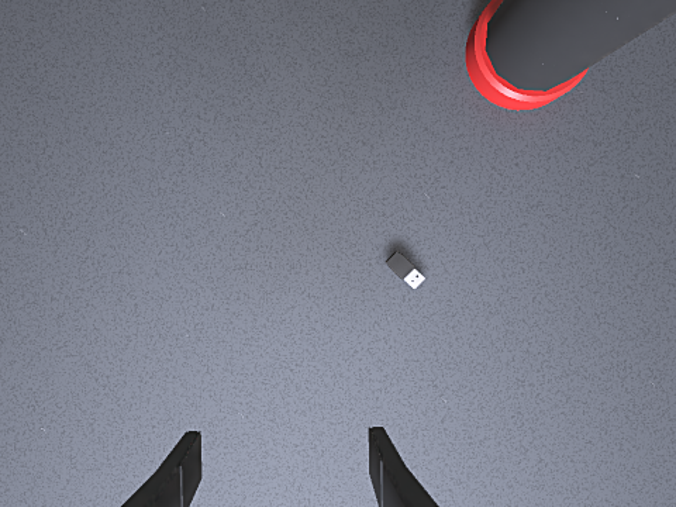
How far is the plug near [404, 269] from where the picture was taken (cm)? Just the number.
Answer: 29.6
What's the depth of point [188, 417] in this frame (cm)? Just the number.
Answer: 29.3
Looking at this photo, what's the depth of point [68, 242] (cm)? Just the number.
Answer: 28.3
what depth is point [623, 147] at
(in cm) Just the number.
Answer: 31.5
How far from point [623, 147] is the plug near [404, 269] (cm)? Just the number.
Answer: 20.0
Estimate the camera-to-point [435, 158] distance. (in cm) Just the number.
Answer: 30.4
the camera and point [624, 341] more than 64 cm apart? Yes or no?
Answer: no
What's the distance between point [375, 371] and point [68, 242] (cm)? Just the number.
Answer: 27.5
